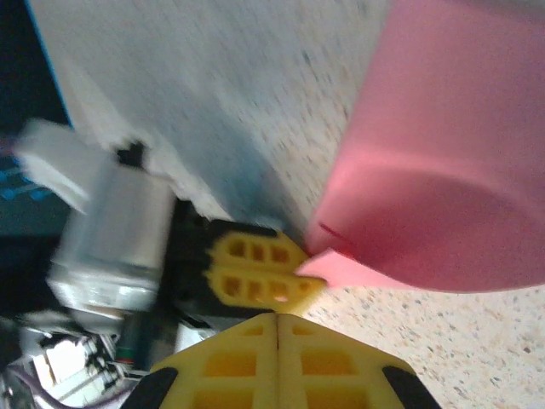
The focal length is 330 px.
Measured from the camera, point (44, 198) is 63.8 cm away.
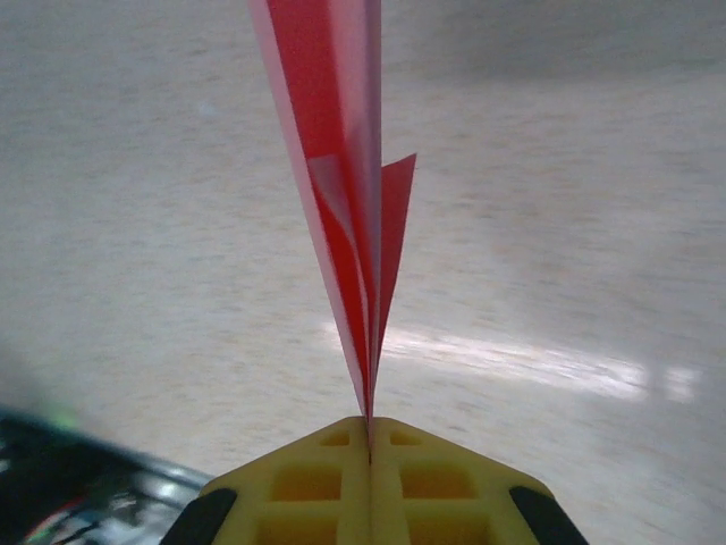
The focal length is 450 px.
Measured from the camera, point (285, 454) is 7.5 cm away.
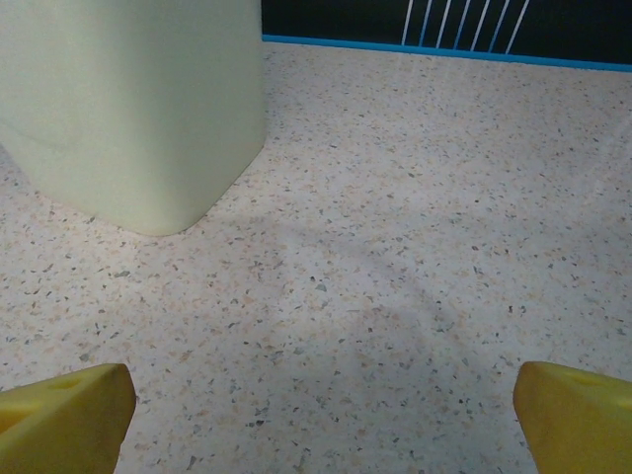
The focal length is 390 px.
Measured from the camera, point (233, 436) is 14.9 cm away.
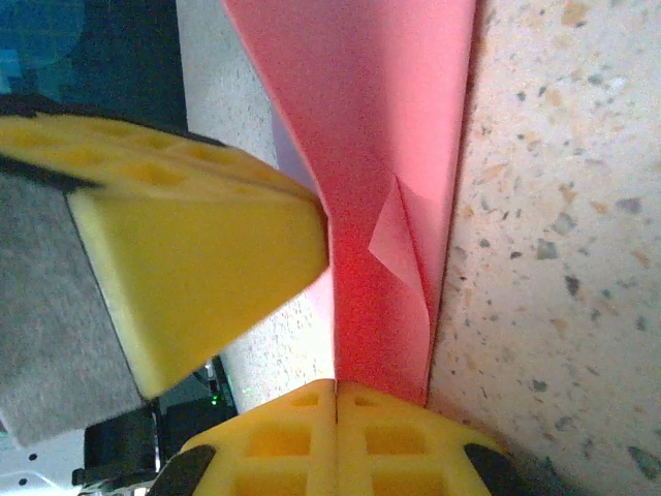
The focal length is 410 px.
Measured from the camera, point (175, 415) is 42.3 cm away.
